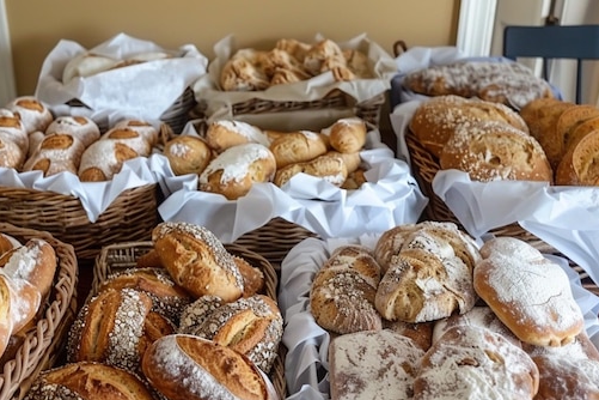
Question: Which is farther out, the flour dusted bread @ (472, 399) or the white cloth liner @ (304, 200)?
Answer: white cloth liner

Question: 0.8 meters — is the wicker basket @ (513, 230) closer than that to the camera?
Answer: no

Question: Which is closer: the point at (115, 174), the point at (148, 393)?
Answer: point at (148, 393)

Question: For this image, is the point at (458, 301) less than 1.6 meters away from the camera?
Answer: yes

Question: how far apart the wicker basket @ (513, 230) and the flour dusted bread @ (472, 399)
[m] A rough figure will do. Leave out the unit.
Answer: 0.4

